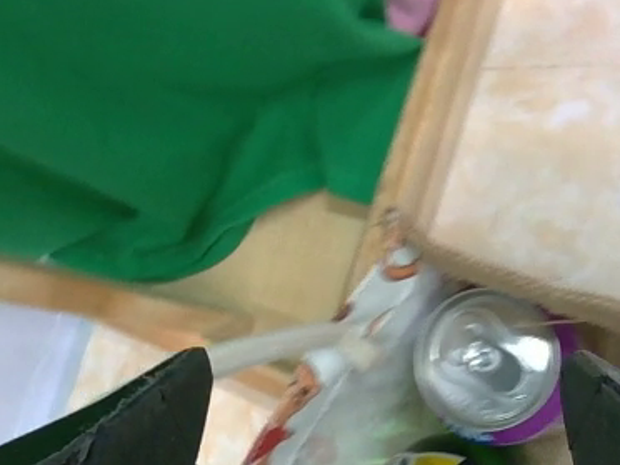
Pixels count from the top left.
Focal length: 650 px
the silver-topped purple can at (489, 365) depth from viewpoint (cm) = 23.4
depth to the point at (464, 200) (cm) = 37.7
front-most of the bag at (315, 410), the point at (264, 47) = bag at (315, 410)
dist the bag at (315, 410) to the silver-topped purple can at (489, 365) (cm) = 6.7
measured depth of the point at (460, 272) (cm) = 22.7
the point at (255, 145) camera distance (cm) = 42.5
the point at (575, 314)/the point at (387, 147) closer to camera = point at (575, 314)
